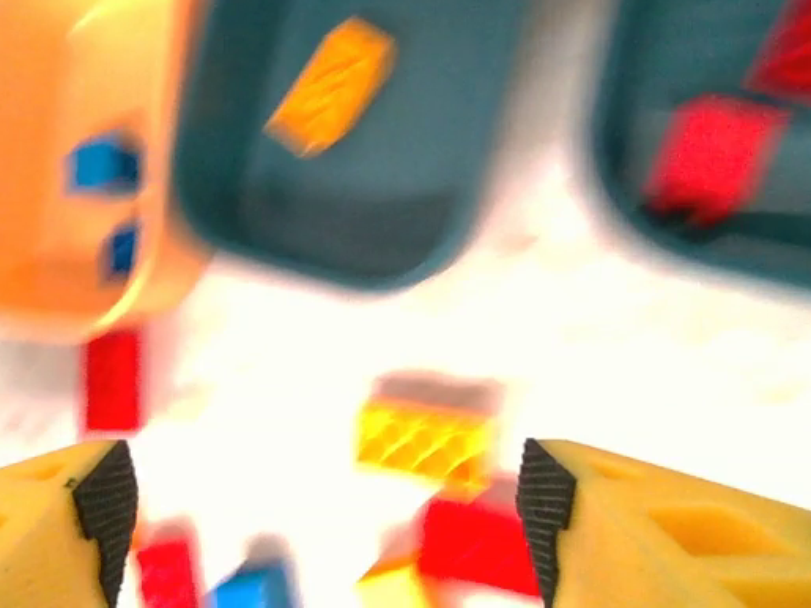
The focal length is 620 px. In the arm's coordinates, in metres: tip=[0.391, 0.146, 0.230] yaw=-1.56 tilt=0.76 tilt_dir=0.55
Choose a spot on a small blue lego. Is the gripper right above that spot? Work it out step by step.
Small blue lego: at (270, 580)
Going straight down, the gripper lands at: (532, 387)
Error right in the image ≈ -0.130 m
Error up in the image ≈ -0.097 m
Image right, in the arm's axes = (cos(yaw), sin(yaw)) = (cos(-1.56), sin(-1.56)) = (0.011, -1.000)
Image up, in the arm's axes = (-sin(yaw), cos(yaw)) = (1.000, 0.011)
Move = error right × image right + error up × image up = -0.130 × (0.011, -1.000) + (-0.097) × (1.000, 0.011) = (-0.098, 0.129) m
Target = tip + move = (0.391, 0.146) + (-0.098, 0.129) = (0.293, 0.275) m
Length of the move = √((-0.098)² + 0.129²) = 0.162 m
Lined up (within 0.02 m)? 0.162 ≥ 0.02, so no
